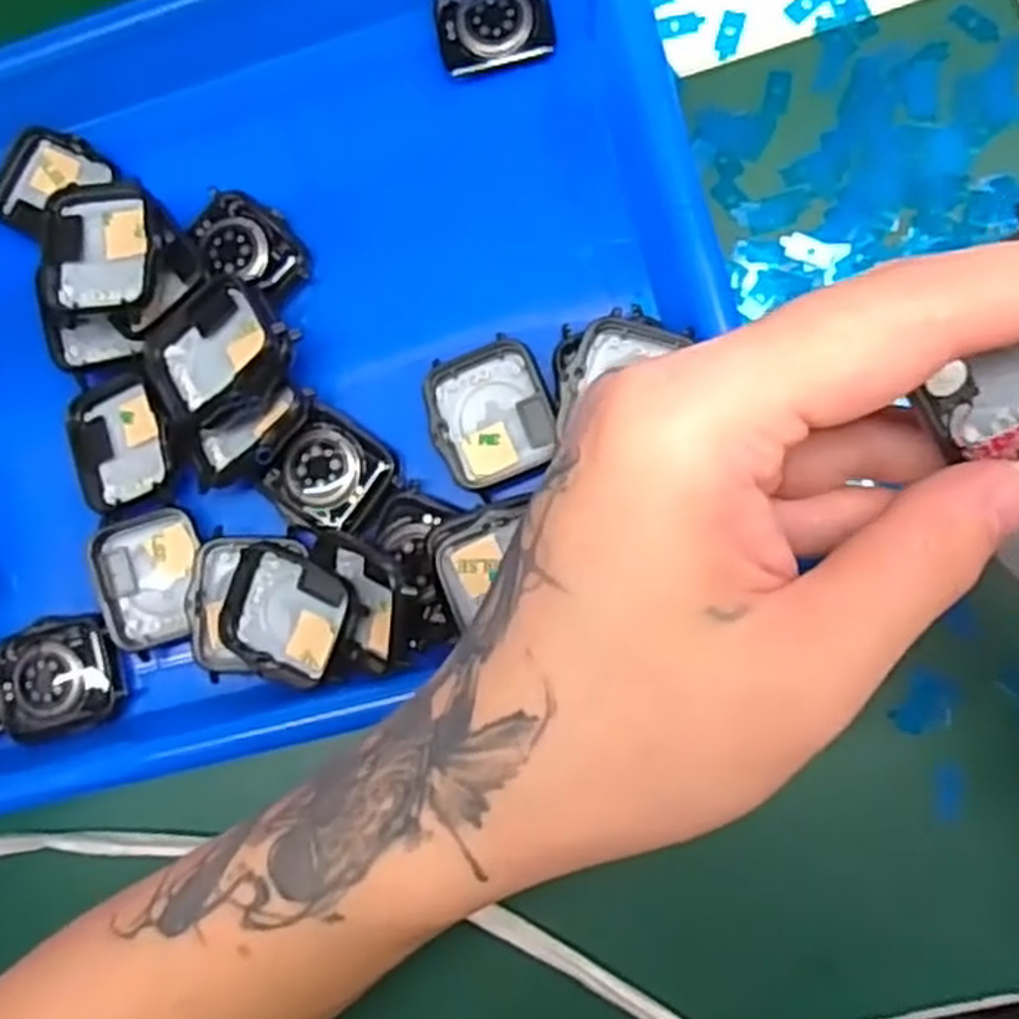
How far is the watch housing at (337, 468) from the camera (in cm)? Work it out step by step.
Edges: (360, 427), (295, 525)
Real size ≈ 3.8 cm
Size in pixels = √((360 - 295)² + (525 - 427)²) = 118 px
Focal length ≈ 940 px
Depth = focal length · real size / size in pixels = 940 · 3.8 / 118 = 30.3 cm
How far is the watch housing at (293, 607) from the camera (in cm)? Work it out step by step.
Edges: (308, 555), (263, 677)
Real size ≈ 4.1 cm
Size in pixels = √((308 - 263)² + (677 - 555)²) = 130 px
Depth = focal length · real size / size in pixels = 940 · 4.1 / 130 = 29.6 cm
